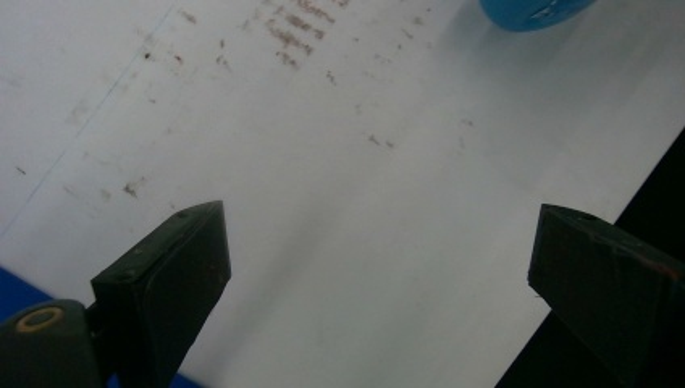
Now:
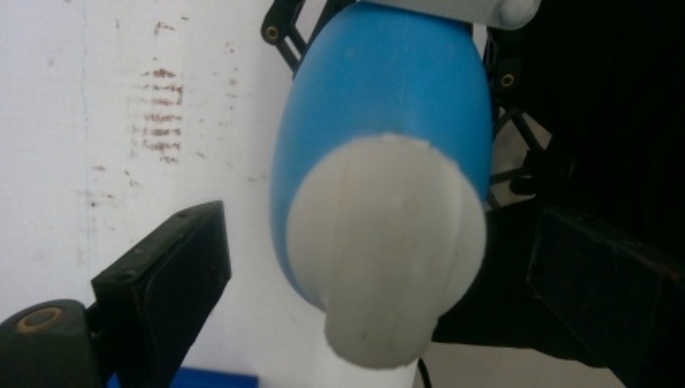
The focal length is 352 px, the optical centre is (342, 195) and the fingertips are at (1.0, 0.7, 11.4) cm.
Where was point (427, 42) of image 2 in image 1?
out of view
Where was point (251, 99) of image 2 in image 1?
[426, 51]
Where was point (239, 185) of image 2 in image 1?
[355, 139]
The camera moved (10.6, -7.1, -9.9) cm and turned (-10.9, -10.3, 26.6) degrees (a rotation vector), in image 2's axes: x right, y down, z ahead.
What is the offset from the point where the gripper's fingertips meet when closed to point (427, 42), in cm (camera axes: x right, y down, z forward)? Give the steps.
Match in image 1: out of view, so can't triangulate
Estimated depth ≈ 10.1 cm
Right of the camera = (x - centre x) × depth / focal length = (427 - 342) × 10.1 / 352 = 2.4 cm
Down from the camera = (y - centre y) × depth / focal length = (42 - 195) × 10.1 / 352 = -4.4 cm
From the fingertips = (right, down, depth) - fingertips = (2.4, -4.4, 10.1) - (1.0, 0.7, 11.4) = (1.4, -5.1, -1.3) cm
Between the fingers? no
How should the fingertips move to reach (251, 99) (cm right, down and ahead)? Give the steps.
Match in image 1: (426, 51)
Lens distortion: small
Without the rotation = (426, 51) rotated by (10.9, 10.3, -26.6) degrees = (404, -85)
Parallax in y = -85 - 99 = -184 px
Pixels from centre = -85 - 195 = -280 px
Depth = (focal length × move down - pixels from centre × move ahead) / parallax = (352 × (-7.1) - (-280) × (-9.9)) / (-184) = (-2499.2 - 2772) / (-184) = -5271.2 / (-184) = 28.6 cm
Right of the camera = (x - centre x) × depth / focal length = (251 - 342) × 28.6 / 352 = -7.4 cm
Down from the camera = (y - centre y) × depth / focal length = (99 - 195) × 28.6 / 352 = -7.8 cm
From the fingertips = (right, down, depth) - fingertips = (-7.4, -7.8, 28.6) - (1.0, 0.7, 11.4) = (-8.4, -8.5, 17.2) cm
Between the fingers? no
